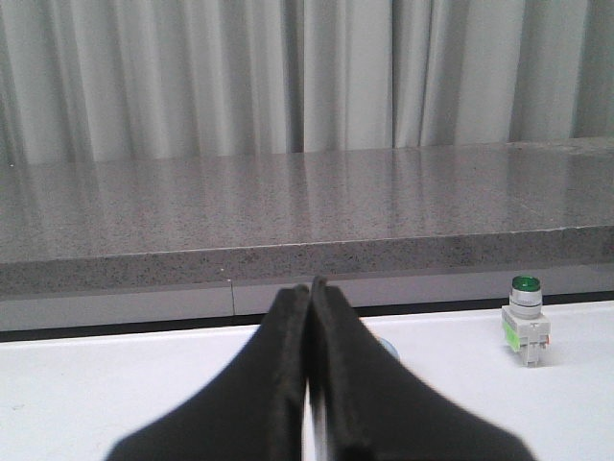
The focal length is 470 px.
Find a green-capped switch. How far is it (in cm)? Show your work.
Pixel: (526, 320)
Endpoints: (514, 278), (536, 364)
Span in pixels = √((536 - 514)² + (364 - 278)²) = 89 px
Actual span ≈ 8.3 cm
Depth = focal length · actual span / span in pixels = 470 · 8.3 / 89 = 43.8 cm
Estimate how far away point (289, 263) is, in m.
0.521
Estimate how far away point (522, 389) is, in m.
0.414
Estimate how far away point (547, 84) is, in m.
1.156
